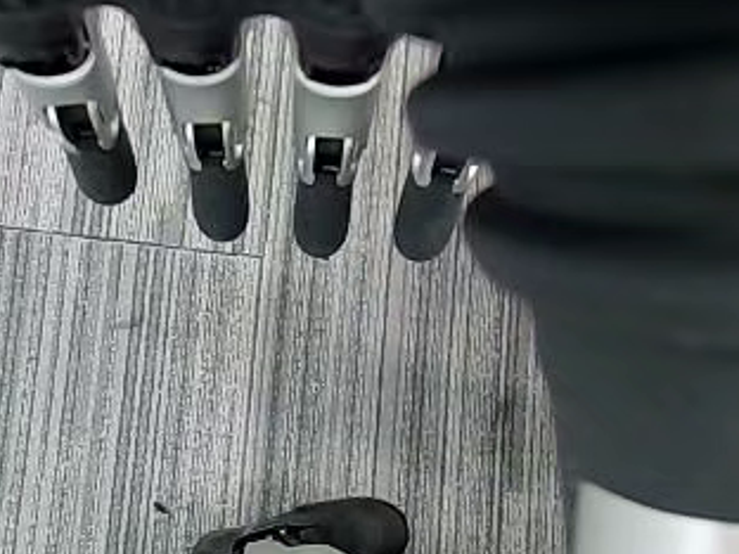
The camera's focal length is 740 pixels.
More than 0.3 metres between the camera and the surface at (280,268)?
Yes.
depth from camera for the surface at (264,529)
59.1 centimetres.
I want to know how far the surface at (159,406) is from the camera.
62.0 centimetres.
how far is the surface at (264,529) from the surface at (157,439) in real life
12.0 centimetres.
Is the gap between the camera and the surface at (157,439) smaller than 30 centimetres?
No.
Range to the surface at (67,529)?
57.3 centimetres.
